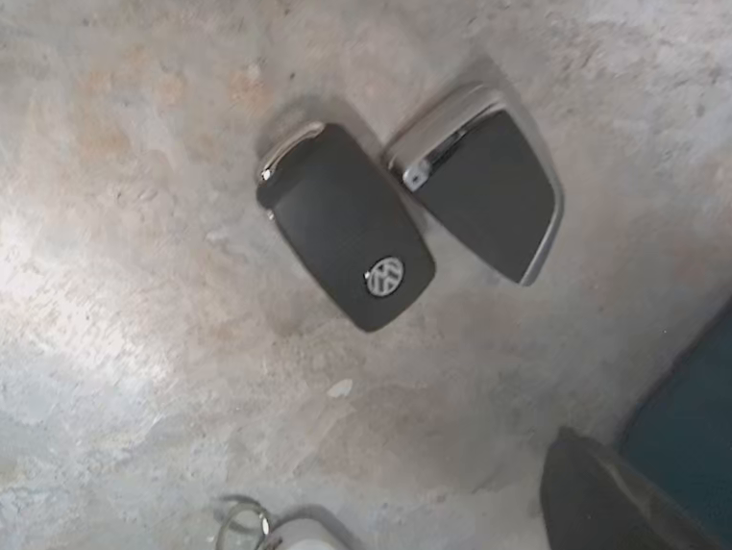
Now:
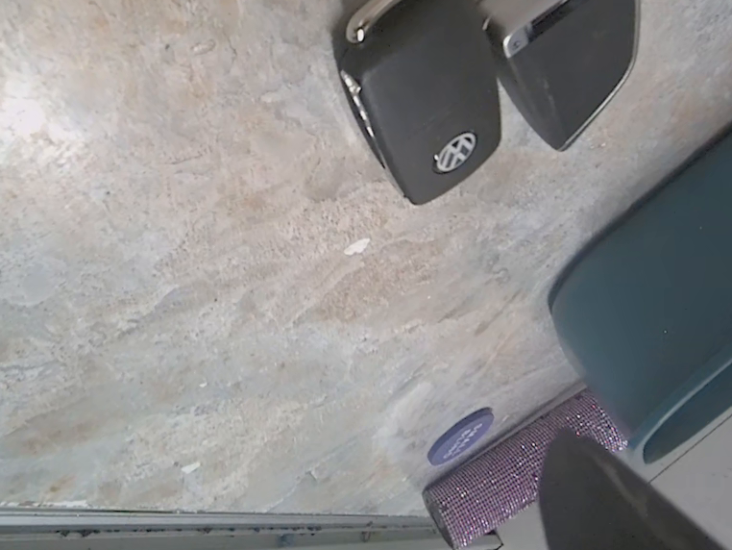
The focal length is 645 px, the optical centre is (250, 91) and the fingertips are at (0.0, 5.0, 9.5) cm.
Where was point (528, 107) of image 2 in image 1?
[468, 240]
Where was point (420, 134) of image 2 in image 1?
[340, 258]
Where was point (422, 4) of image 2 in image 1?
[311, 148]
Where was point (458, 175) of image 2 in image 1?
[399, 301]
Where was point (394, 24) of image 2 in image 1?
[291, 166]
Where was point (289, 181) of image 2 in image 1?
[250, 313]
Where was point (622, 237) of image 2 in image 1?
[676, 390]
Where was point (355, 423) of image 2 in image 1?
out of view
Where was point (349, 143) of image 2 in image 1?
[300, 278]
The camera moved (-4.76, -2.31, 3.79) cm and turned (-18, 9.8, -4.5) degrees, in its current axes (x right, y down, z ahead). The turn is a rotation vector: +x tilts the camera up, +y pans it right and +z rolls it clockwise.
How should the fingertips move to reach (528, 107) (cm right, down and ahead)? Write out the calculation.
Match in image 1: (468, 240)
Lens distortion: small
Corrected for the turn = (468, 240) rotated by (18, -9.8, 4.5) degrees = (343, 44)
Parallax in x = 343 - 528 = -185 px
Pixels from centre = 343 - 250 = 93 px
Depth = (focal length × move right - pixels from centre × move ahead) / parallax = (645 × (-4.76) - 93 × 3.79) / (-185) = (-3070.2 - 352.47) / (-185) = -3422.67 / (-185) = 18.5 cm
Right of the camera = (x - centre x) × depth / focal length = (528 - 250) × 18.5 / 645 = 8.0 cm
Down from the camera = (y - centre y) × depth / focal length = (107 - 91) × 18.5 / 645 = 0.5 cm
From the fingertips = (right, down, depth) - fingertips = (8.0, 0.5, 18.5) - (0.0, 5.0, 9.5) = (8.0, -4.5, 9.0) cm
Between the fingers? no
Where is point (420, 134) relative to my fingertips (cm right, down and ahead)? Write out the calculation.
Match in image 1: (340, 258)
Lens distortion: small
Corrected for the turn = (340, 258) rotated by (18, -9.8, 4.5) degrees = (222, 53)
Parallax in x = 222 - 420 = -198 px
Pixels from centre = 222 - 250 = -28 px
Depth = (focal length × move right - pixels from centre × move ahead) / parallax = (645 × (-4.76) - (-28) × 3.79) / (-198) = (-3070.2 - (-106.12)) / (-198) = -2964.08 / (-198) = 15.0 cm
Right of the camera = (x - centre x) × depth / focal length = (420 - 250) × 15.0 / 645 = 4.0 cm
Down from the camera = (y - centre y) × depth / focal length = (134 - 91) × 15.0 / 645 = 1.0 cm
From the fingertips = (right, down, depth) - fingertips = (4.0, 1.0, 15.0) - (0.0, 5.0, 9.5) = (4.0, -4.0, 5.5) cm
Between the fingers? no
